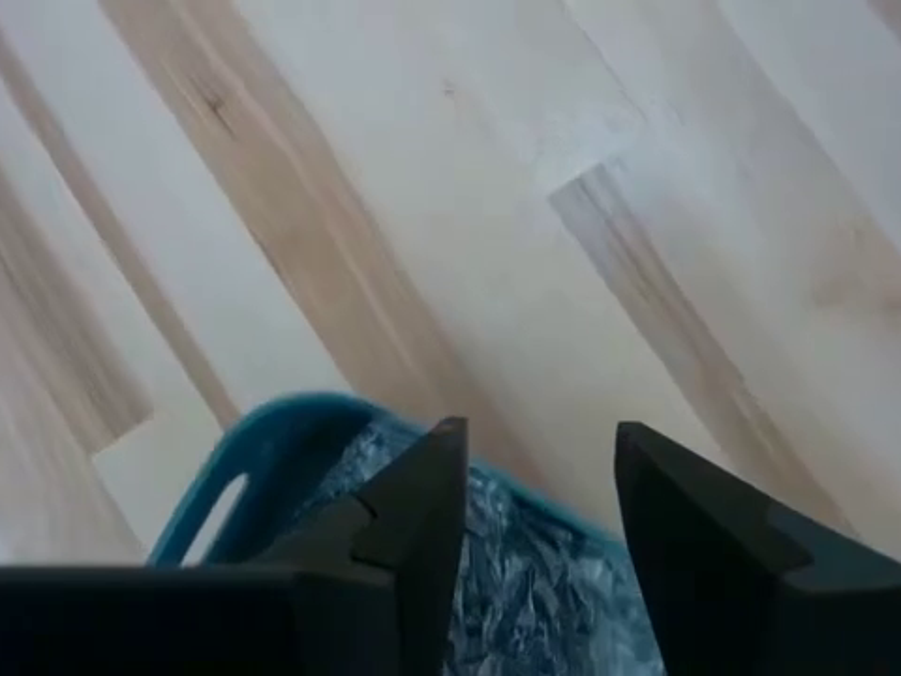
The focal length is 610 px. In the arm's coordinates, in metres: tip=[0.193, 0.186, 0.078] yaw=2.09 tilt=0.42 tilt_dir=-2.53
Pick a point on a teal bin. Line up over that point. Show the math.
Teal bin: at (269, 470)
Spot straight below the gripper: (525, 415)
Offset right in the picture ≈ -0.075 m
Offset up in the picture ≈ -0.014 m
Picture right, in the arm's axes = (cos(yaw), sin(yaw)) = (cos(2.09), sin(2.09)) = (-0.496, 0.868)
Picture up, in the arm's axes = (-sin(yaw), cos(yaw)) = (-0.868, -0.496)
Move = offset right × picture right + offset up × picture up = -0.075 × (-0.496, 0.868) + (-0.014) × (-0.868, -0.496) = (0.049, -0.058) m
Target = tip + move = (0.193, 0.186) + (0.049, -0.058) = (0.242, 0.128) m
Length of the move = √(0.049² + (-0.058)²) = 0.076 m
Already lined up (within 0.02 m)? 0.076 ≥ 0.02, so no
